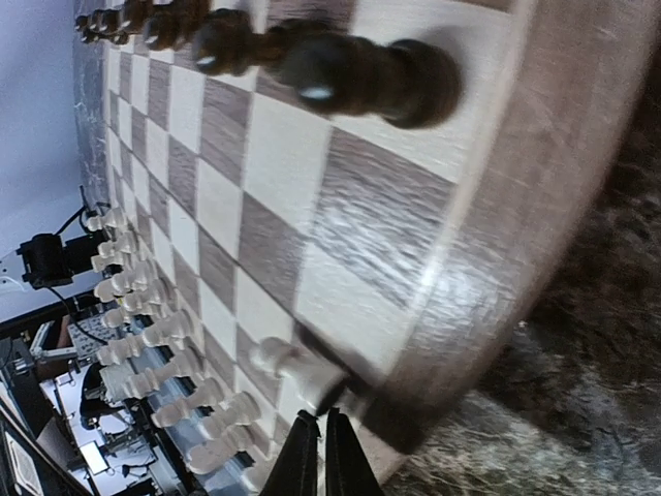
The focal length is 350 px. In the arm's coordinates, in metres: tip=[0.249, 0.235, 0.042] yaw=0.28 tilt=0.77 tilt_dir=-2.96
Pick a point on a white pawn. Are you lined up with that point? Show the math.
White pawn: pixel (242, 412)
Spot straight below the gripper: (344, 410)
Gap right in the picture ~ -0.057 m
Gap up in the picture ~ -0.042 m
Picture right, in the arm's axes = (cos(yaw), sin(yaw)) = (cos(0.28), sin(0.28)) = (0.961, 0.276)
Picture up, in the arm's axes = (-sin(yaw), cos(yaw)) = (-0.276, 0.961)
Move = gap right * picture right + gap up * picture up = -0.057 * (0.961, 0.276) + (-0.042) * (-0.276, 0.961) = (-0.043, -0.056) m
Goal = tip + move = (0.249, 0.235) + (-0.043, -0.056) = (0.206, 0.179) m
Length of the move = sqrt((-0.043)**2 + (-0.056)**2) = 0.071 m
Lined up (within 0.02 m)? 0.071 >= 0.02, so no
